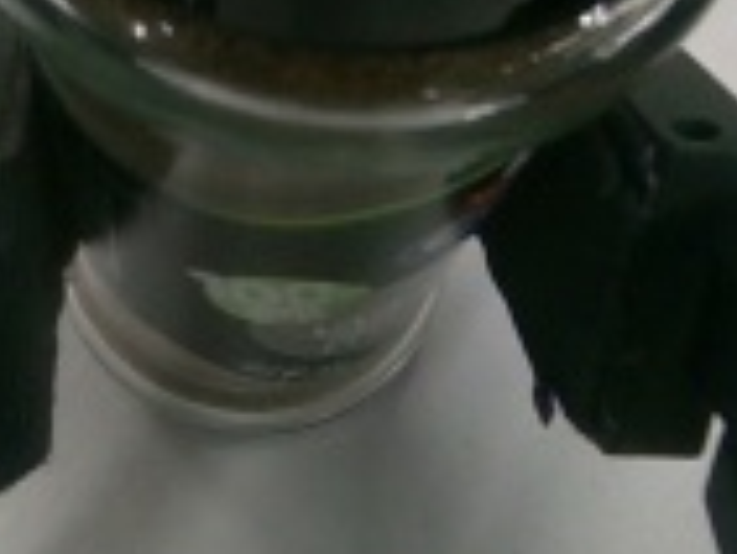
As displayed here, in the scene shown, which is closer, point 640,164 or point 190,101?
point 190,101

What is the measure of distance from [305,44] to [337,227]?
18 mm

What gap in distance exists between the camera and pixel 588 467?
12.8 centimetres

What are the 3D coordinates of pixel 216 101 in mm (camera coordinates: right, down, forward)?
(-7, -8, 50)

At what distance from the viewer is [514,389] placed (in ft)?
0.424

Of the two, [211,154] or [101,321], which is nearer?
[211,154]

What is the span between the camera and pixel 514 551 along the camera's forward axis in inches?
4.87

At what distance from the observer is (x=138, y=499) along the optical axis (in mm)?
119

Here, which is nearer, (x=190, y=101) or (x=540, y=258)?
(x=190, y=101)

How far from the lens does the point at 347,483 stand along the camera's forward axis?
12.3 cm

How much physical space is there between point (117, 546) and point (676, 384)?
6.4cm

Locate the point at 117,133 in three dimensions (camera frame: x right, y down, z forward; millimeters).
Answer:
(-14, -8, 62)

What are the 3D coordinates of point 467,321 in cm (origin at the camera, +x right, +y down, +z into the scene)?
(1.1, 0.5, 13.1)

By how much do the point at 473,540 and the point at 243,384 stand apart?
0.121 feet

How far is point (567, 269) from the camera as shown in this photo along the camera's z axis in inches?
3.27

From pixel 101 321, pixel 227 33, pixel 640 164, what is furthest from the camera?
pixel 101 321

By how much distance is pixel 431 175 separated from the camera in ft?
0.194

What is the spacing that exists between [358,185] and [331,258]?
0.037 feet

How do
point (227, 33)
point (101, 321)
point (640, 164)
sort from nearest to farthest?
point (227, 33)
point (640, 164)
point (101, 321)

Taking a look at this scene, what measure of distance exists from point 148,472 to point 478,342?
0.127 feet

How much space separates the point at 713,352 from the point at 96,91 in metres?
0.042

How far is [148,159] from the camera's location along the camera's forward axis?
62 mm

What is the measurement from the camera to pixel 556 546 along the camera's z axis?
0.125 metres
